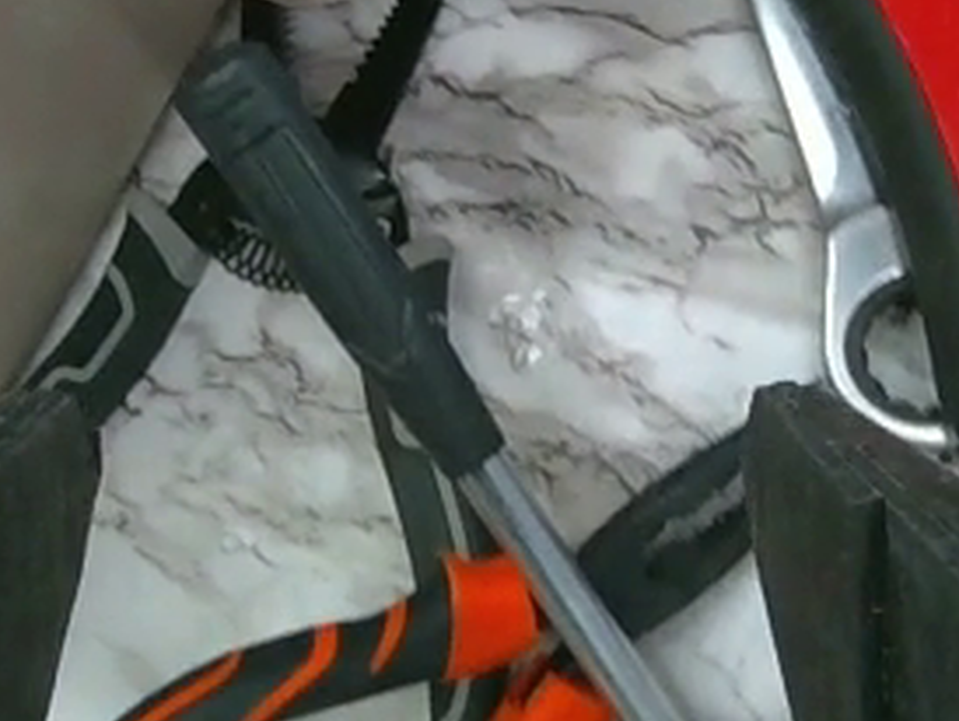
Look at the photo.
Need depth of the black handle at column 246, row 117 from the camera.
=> 22.6 cm
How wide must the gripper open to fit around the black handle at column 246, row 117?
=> 1.6 cm
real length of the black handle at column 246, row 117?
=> 8.2 cm
